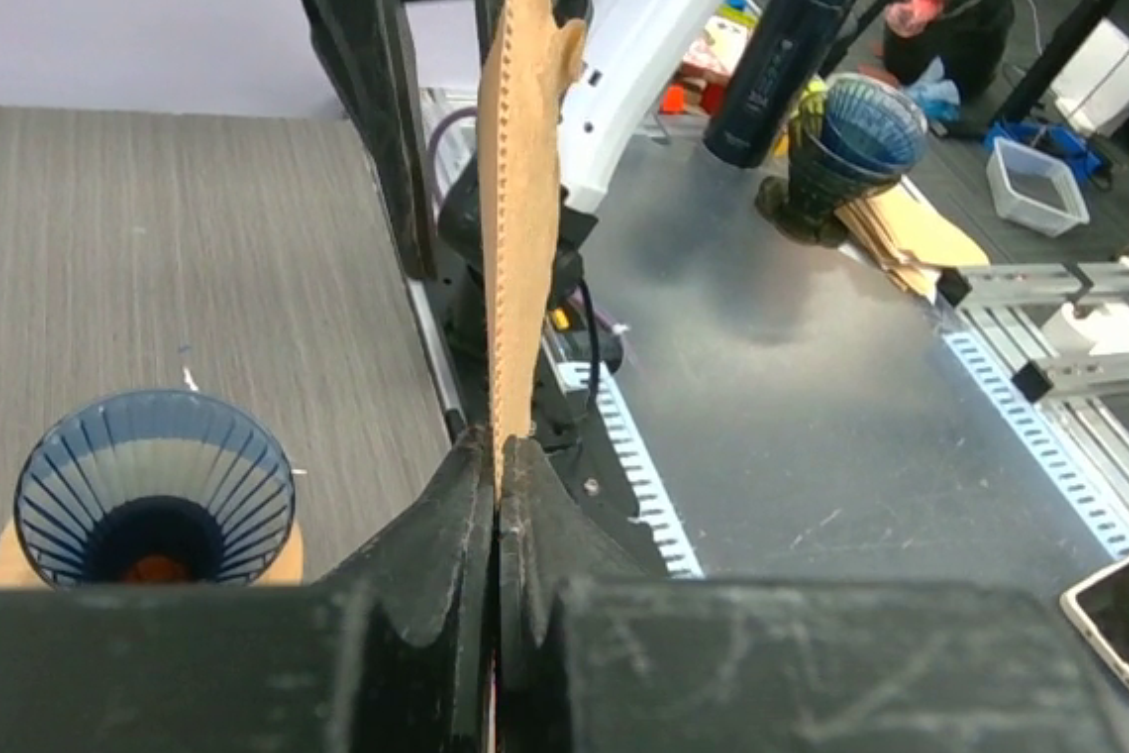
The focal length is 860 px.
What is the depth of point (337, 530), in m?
0.487
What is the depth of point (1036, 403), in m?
0.728
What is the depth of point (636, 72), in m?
0.467
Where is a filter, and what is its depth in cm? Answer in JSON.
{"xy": [155, 478], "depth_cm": 35.7}
